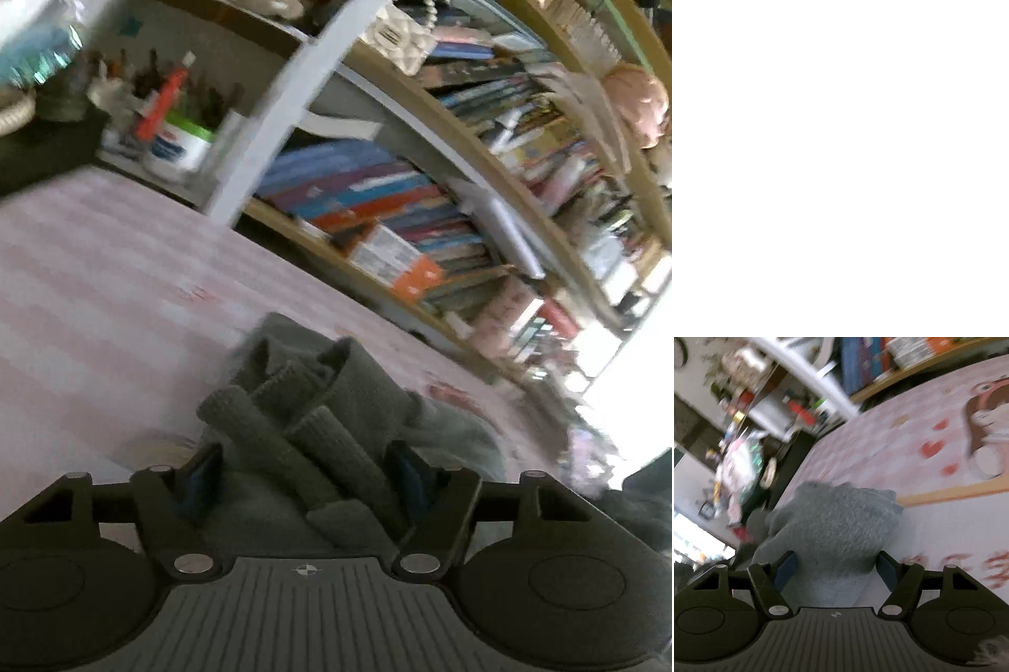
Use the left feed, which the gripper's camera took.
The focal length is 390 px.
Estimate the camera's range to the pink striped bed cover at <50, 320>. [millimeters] Its depth is about 180 millimeters.
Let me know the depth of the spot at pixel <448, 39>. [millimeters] Close to 463 millimeters.
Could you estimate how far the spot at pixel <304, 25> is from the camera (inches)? The camera is 16.7 inches from the spot at pixel <304, 25>.
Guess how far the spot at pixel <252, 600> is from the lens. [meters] Depth: 0.048 meters.
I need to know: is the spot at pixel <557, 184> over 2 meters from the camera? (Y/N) N
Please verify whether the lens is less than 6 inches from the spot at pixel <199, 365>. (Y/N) N
